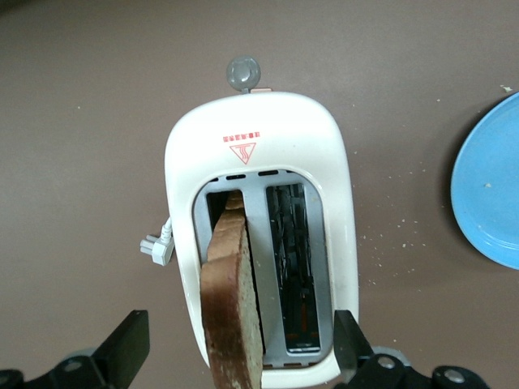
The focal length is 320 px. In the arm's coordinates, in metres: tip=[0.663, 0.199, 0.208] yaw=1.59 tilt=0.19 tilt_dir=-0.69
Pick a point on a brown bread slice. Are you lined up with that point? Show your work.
Brown bread slice: pixel (233, 308)
Going straight down, the gripper lands at: (242, 316)
Gap right in the image: about -0.002 m
Gap up in the image: about 0.011 m
Image right, in the arm's axes = (cos(yaw), sin(yaw)) = (cos(1.59), sin(1.59)) = (-0.019, 1.000)
Image up, in the arm's axes = (-sin(yaw), cos(yaw)) = (-1.000, -0.019)
Move = gap right * image right + gap up * image up = -0.002 * (-0.019, 1.000) + 0.011 * (-1.000, -0.019) = (-0.011, -0.002) m
Goal = tip + move = (0.663, 0.199) + (-0.011, -0.002) = (0.652, 0.197) m
Length of the move = sqrt((-0.011)^2 + (-0.002)^2) = 0.011 m
Lined up (within 0.02 m)? 0.011 < 0.02, so yes
